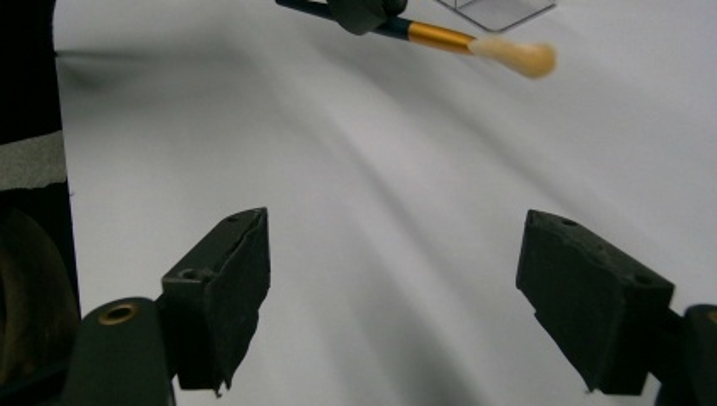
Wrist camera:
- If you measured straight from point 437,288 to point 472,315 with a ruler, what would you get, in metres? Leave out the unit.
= 0.018
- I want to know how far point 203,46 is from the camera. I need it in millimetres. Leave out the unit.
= 311
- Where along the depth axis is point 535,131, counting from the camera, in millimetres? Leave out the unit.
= 195
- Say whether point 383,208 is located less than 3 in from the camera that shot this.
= No.
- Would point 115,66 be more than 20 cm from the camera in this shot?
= Yes.
